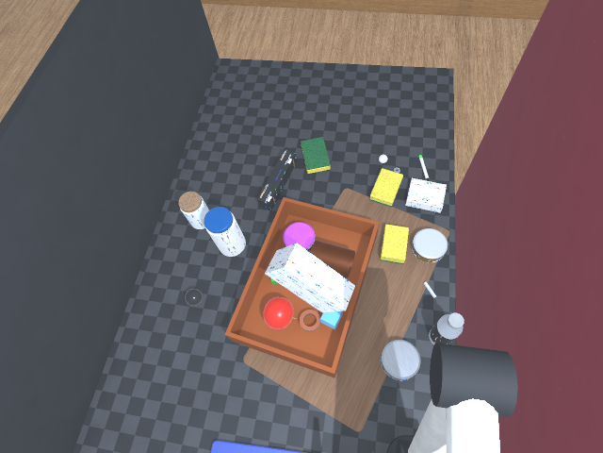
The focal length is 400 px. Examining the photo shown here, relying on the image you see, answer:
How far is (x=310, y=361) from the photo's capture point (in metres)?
0.860

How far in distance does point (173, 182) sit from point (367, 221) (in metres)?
0.602

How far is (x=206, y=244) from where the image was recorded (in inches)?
43.23

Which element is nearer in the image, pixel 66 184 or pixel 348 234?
pixel 66 184

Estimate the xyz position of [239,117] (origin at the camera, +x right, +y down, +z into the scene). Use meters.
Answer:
(-0.202, -0.357, 1.304)

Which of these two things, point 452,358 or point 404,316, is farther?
point 404,316

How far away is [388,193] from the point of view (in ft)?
3.581

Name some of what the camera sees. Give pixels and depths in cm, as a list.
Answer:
- sponge (395,243): 101.6 cm
- mug (334,257): 94.1 cm
- cube (331,319): 93.1 cm

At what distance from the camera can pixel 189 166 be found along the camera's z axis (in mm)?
1229

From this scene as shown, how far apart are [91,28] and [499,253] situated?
1.250 m

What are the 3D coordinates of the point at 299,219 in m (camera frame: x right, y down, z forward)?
(-0.007, -0.020, 1.106)

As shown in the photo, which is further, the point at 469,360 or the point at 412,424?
the point at 412,424

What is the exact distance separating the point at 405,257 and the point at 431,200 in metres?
0.184

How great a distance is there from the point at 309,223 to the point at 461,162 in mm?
1483

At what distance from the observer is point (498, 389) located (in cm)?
43.2

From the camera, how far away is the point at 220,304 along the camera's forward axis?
39.99 inches

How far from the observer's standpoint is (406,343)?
0.899 m

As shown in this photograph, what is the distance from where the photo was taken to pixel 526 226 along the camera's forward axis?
108.4 centimetres
